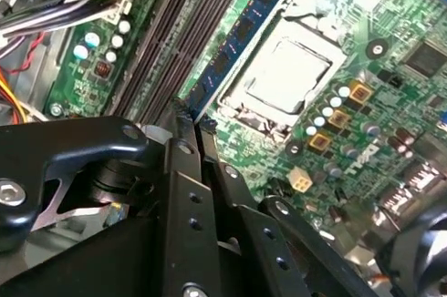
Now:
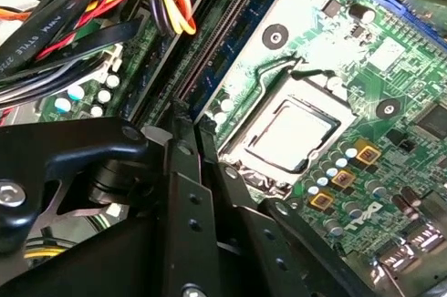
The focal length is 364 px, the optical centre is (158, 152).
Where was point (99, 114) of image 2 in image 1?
[113, 61]
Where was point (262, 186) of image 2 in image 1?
[263, 129]
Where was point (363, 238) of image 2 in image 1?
[363, 182]
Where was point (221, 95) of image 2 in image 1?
[220, 38]
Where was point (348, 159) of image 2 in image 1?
[343, 100]
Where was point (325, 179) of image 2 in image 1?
[321, 119]
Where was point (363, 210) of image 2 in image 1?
[360, 153]
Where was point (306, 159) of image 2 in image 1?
[303, 101]
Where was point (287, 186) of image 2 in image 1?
[287, 128]
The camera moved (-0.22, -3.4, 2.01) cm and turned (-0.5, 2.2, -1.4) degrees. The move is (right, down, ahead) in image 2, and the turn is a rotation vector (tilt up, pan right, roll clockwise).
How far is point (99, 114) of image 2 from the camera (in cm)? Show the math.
In image 1: (113, 61)
Lens distortion: small
Corrected for the turn = (113, 61) rotated by (0.5, -2.2, 1.4) degrees = (101, 56)
Parallax in y = 56 - 114 = -58 px
Pixels from centre = 56 - 152 = -96 px
Depth = (focal length * move down - pixels from centre * move ahead) / parallax = (364 * (-3.4) - (-96) * 2.01) / (-58) = (-1237.6 - (-192.96)) / (-58) = -1044.64 / (-58) = 18.0 cm
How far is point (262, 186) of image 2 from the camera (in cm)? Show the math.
In image 1: (263, 129)
Lens distortion: small
Corrected for the turn = (263, 129) rotated by (0.5, -2.2, 1.4) degrees = (249, 128)
Parallax in y = 128 - 186 = -58 px
Pixels from centre = 128 - 152 = -24 px
Depth = (focal length * move down - pixels from centre * move ahead) / parallax = (364 * (-3.4) - (-24) * 2.01) / (-58) = (-1237.6 - (-48.24)) / (-58) = -1189.36 / (-58) = 20.5 cm
